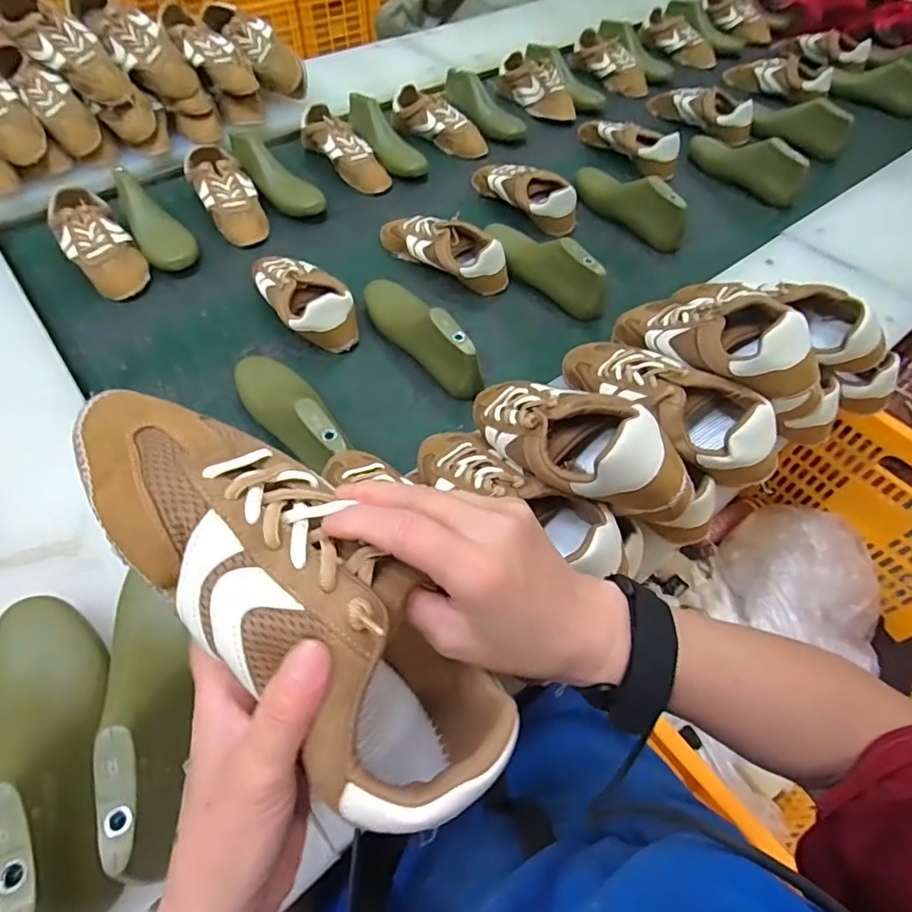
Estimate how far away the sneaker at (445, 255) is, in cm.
86.2
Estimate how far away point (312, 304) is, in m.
0.74
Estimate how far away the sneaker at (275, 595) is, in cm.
23.9
